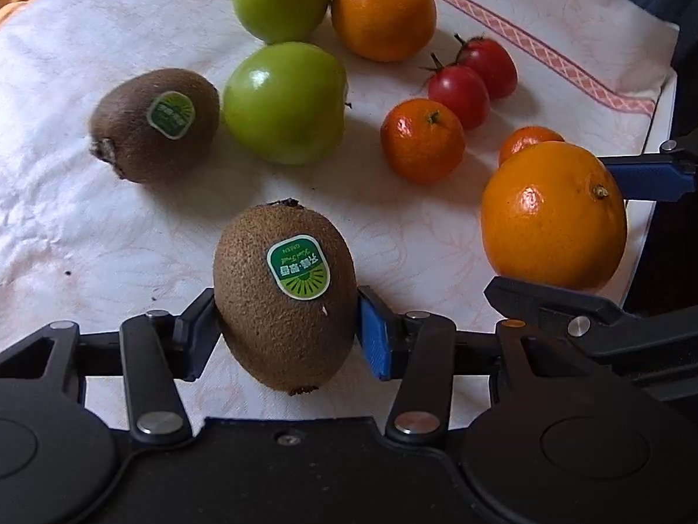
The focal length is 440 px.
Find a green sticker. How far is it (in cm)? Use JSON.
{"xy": [296, 262], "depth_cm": 13.1}
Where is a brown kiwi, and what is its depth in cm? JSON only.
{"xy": [293, 343], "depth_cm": 12.4}
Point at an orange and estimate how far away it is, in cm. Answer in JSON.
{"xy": [552, 211], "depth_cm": 12.3}
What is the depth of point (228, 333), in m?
0.13
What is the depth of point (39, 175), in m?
0.21
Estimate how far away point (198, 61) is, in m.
0.24
